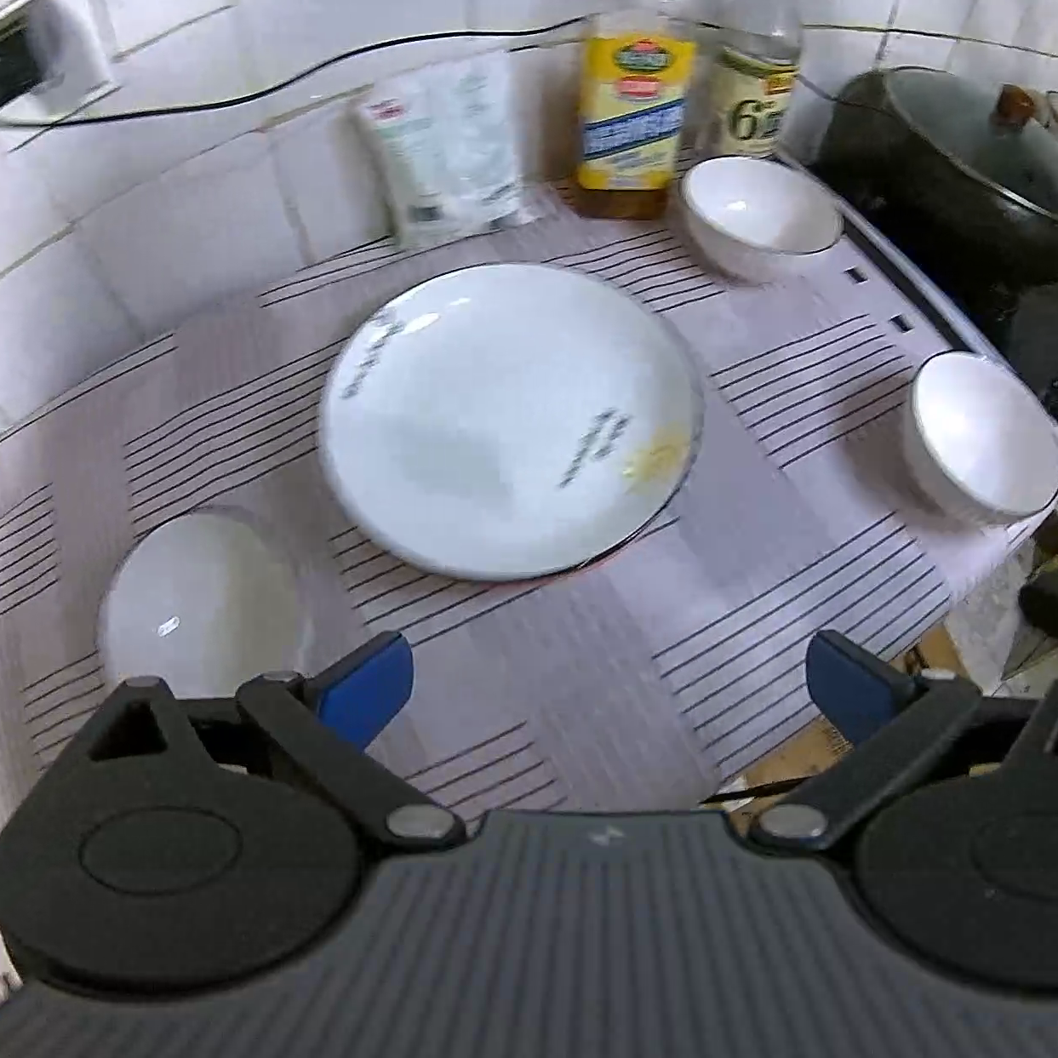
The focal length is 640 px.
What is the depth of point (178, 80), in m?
0.259
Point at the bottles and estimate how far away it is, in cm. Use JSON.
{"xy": [638, 108], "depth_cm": 38.7}
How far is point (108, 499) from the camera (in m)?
0.335
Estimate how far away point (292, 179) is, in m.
0.374
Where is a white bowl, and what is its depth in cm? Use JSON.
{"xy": [203, 603], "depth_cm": 29.4}
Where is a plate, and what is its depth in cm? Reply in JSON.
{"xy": [509, 414], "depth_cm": 37.3}
